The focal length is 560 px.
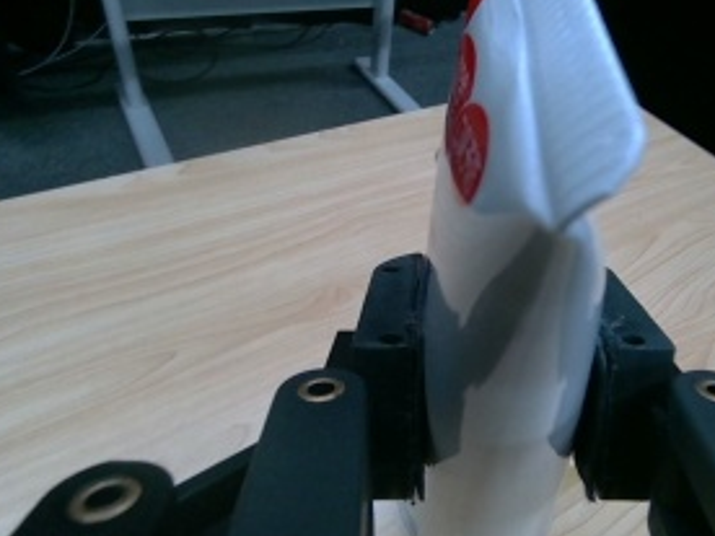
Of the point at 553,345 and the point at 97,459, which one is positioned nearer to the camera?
the point at 553,345

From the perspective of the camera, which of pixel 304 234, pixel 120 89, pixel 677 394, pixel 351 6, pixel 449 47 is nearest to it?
pixel 677 394

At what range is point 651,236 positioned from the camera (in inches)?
16.89

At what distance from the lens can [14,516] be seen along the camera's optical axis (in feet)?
0.888

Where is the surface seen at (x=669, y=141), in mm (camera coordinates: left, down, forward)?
(-318, -130, 536)

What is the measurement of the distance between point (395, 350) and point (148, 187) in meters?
0.394

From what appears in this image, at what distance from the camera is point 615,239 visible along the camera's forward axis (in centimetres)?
42.5

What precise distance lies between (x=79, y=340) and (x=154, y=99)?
147.4cm

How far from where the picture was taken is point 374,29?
5.662ft

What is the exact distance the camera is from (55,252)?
383 millimetres

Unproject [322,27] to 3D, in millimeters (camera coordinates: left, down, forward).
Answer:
(122, -878, 2081)

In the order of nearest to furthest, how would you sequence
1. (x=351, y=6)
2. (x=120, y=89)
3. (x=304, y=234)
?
(x=304, y=234) → (x=120, y=89) → (x=351, y=6)

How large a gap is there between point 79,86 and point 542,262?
186.9 centimetres

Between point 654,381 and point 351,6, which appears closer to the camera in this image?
point 654,381

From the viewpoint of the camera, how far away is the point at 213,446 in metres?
0.296

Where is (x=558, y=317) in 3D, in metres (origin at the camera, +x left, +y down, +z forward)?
(-0.024, 0.006, 0.065)

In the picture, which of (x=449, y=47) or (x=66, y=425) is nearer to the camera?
(x=66, y=425)

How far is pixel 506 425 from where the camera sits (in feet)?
0.243

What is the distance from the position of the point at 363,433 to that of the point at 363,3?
6.019ft

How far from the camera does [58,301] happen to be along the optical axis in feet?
1.168

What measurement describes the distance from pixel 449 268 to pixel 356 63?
6.319 feet

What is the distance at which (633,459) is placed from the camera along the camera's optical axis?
76 millimetres

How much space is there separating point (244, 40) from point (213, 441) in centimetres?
189.9
